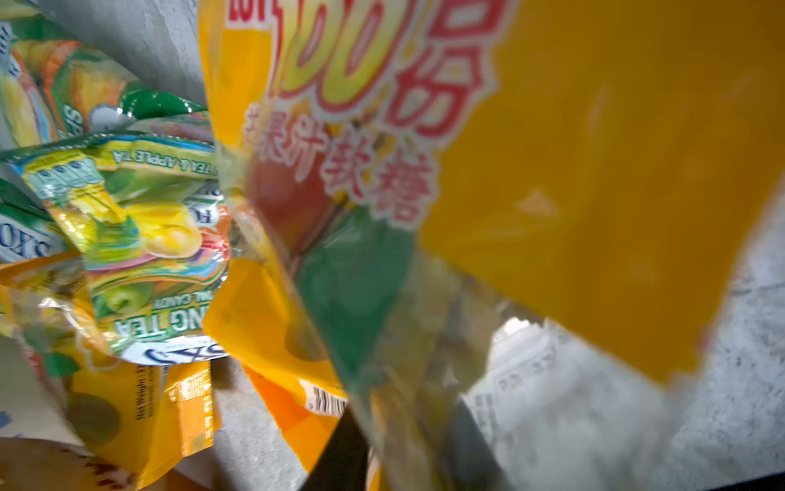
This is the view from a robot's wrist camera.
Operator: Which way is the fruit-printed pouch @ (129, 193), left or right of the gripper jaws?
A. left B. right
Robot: A. left
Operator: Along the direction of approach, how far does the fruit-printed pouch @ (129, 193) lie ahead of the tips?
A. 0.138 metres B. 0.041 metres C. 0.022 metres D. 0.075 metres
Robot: D. 0.075 metres
